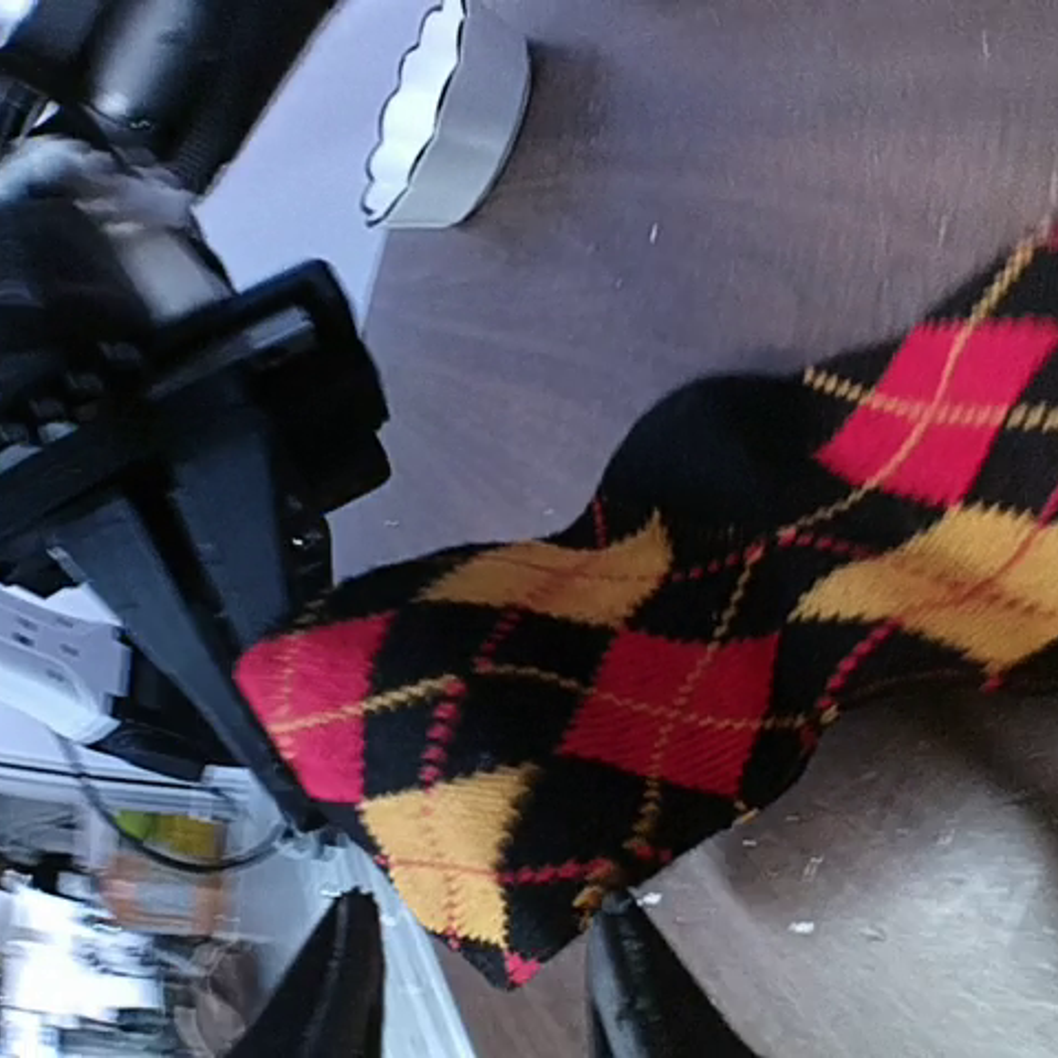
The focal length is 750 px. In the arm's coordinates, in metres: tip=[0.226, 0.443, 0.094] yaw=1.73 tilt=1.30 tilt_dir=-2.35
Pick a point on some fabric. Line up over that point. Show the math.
Fabric: pixel (527, 721)
Going straight down, the gripper lands at: (537, 922)
Offset right in the picture ≈ 0.000 m
Offset up in the picture ≈ 0.029 m
Picture right, in the arm's axes = (cos(yaw), sin(yaw)) = (cos(1.73), sin(1.73)) = (-0.159, 0.987)
Picture up, in the arm's axes = (-sin(yaw), cos(yaw)) = (-0.987, -0.159)
Move = offset right × picture right + offset up × picture up = 0.000 × (-0.159, 0.987) + 0.029 × (-0.987, -0.159) = (-0.029, -0.005) m
Goal = tip + move = (0.226, 0.443) + (-0.029, -0.005) = (0.197, 0.438) m
Distance to move = √((-0.029)² + (-0.005)²) = 0.029 m
Lined up to begin with (within 0.02 m)? 0.029 ≥ 0.02, so no
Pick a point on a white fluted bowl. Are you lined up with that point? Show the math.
White fluted bowl: pixel (452, 115)
Going straight down, the gripper lands at: (537, 922)
Offset right in the picture ≈ -0.076 m
Offset up in the picture ≈ 0.311 m
Picture right, in the arm's axes = (cos(yaw), sin(yaw)) = (cos(1.73), sin(1.73)) = (-0.159, 0.987)
Picture up, in the arm's axes = (-sin(yaw), cos(yaw)) = (-0.987, -0.159)
Move = offset right × picture right + offset up × picture up = -0.076 × (-0.159, 0.987) + 0.311 × (-0.987, -0.159) = (-0.295, -0.124) m
Goal = tip + move = (0.226, 0.443) + (-0.295, -0.124) = (-0.069, 0.319) m
Distance to move = √((-0.295)² + (-0.124)²) = 0.320 m
Lined up (within 0.02 m)? 0.320 ≥ 0.02, so no
